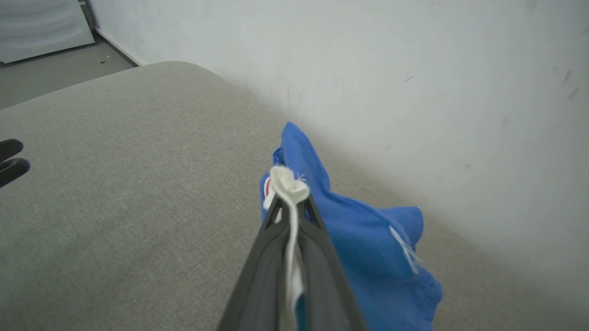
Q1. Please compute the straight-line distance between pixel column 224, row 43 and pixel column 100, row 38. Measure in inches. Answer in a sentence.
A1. A string stretched from pixel column 224, row 43 to pixel column 100, row 38 would measure 51.0 inches.

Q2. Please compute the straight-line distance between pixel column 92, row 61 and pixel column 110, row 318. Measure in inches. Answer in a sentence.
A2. A string stretched from pixel column 92, row 61 to pixel column 110, row 318 would measure 61.6 inches.

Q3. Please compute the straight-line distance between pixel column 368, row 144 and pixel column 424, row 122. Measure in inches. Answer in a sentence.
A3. A string stretched from pixel column 368, row 144 to pixel column 424, row 122 would measure 4.6 inches.

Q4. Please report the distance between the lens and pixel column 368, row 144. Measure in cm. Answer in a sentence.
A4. Along the camera's viewing axis, pixel column 368, row 144 is 47.1 centimetres out.

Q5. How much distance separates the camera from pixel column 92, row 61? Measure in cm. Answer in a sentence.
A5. The depth of pixel column 92, row 61 is 118.6 centimetres.

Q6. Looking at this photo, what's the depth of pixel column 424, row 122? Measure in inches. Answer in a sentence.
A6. Pixel column 424, row 122 appears at a camera distance of 14.7 inches.

